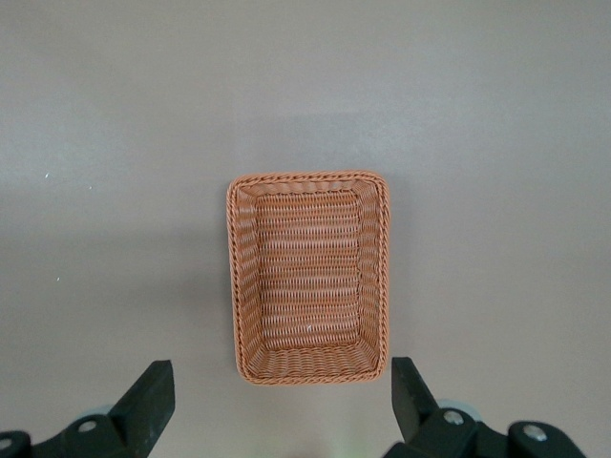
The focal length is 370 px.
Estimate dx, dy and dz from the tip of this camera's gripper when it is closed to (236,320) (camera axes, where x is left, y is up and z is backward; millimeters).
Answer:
(105, -85, -433)

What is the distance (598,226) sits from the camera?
0.62 meters

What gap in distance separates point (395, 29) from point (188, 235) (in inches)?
18.55

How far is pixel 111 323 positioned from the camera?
649 millimetres

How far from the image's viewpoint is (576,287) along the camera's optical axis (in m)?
0.64

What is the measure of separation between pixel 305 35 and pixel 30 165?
0.50 meters

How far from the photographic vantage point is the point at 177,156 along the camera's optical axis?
0.60 meters

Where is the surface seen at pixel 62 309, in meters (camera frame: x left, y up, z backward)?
(0.433, -0.140, -0.646)

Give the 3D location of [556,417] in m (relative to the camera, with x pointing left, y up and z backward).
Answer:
(-0.459, -0.346, -0.676)

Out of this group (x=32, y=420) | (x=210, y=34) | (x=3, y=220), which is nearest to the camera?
(x=210, y=34)

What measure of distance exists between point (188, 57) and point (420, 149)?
0.40m

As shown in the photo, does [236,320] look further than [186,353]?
No

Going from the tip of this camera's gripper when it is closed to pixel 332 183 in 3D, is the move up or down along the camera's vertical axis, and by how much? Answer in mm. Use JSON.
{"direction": "up", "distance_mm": 134}

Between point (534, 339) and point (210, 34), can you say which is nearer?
point (210, 34)

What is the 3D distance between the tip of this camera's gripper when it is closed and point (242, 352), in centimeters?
47.4

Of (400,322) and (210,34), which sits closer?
(210,34)

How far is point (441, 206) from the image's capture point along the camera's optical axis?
2.021ft

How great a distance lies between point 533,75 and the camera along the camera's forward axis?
0.58 m

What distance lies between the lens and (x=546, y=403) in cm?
67.2

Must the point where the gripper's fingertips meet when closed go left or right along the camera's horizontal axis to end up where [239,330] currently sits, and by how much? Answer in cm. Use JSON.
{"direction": "left", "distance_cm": 10.1}

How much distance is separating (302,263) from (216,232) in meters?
0.15

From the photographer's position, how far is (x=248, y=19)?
57.2cm

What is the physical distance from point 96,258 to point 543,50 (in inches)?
31.83

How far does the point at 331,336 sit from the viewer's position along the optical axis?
0.66 metres

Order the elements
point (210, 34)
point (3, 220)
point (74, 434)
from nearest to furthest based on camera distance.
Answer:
point (74, 434) → point (210, 34) → point (3, 220)

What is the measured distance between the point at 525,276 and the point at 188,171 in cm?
60.1

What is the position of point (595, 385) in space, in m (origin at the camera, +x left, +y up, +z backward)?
(-0.522, -0.281, -0.665)
